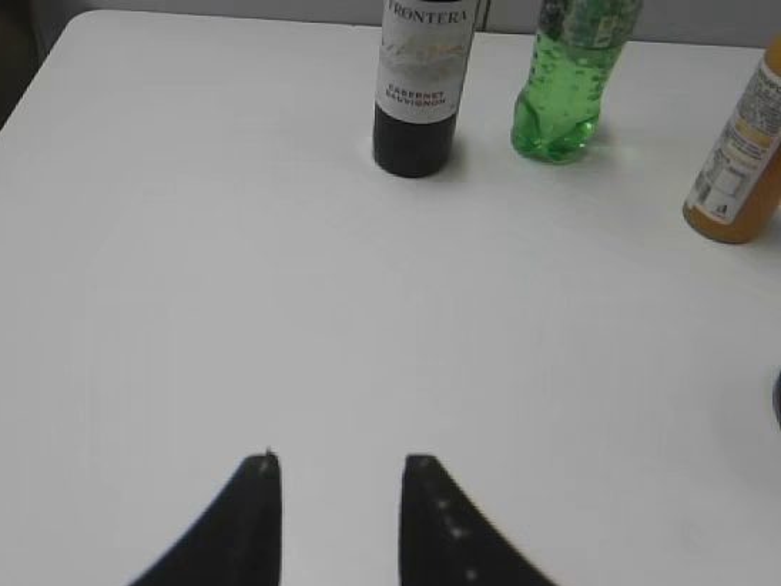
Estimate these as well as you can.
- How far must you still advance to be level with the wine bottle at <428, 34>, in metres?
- 0.378 m
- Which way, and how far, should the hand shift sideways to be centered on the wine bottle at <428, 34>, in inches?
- 2.3 in to the right
